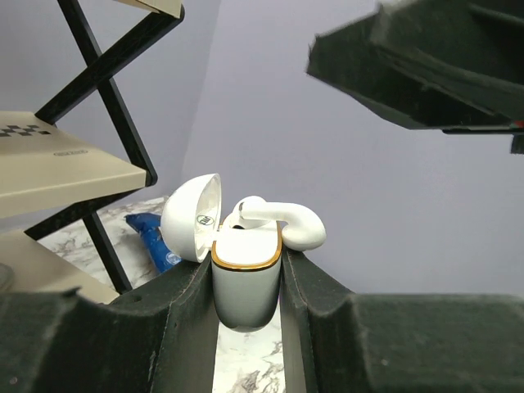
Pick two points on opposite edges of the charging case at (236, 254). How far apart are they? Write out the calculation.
True span ≈ 5.0 cm
Opposite edges: (185, 182), (275, 308)
Apparent span = sqrt((275 - 185)^2 + (308 - 182)^2) = 155 px
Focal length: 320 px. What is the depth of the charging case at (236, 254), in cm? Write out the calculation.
Distance from the camera = focal length * true span / apparent span = 320 * 5.0 / 155 = 10.3 cm
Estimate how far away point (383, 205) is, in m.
0.68
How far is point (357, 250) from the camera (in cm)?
72.0
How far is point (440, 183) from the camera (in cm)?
61.8
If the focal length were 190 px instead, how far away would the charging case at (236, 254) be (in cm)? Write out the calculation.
Distance from the camera = focal length * true span / apparent span = 190 * 5.0 / 155 = 6.1 cm
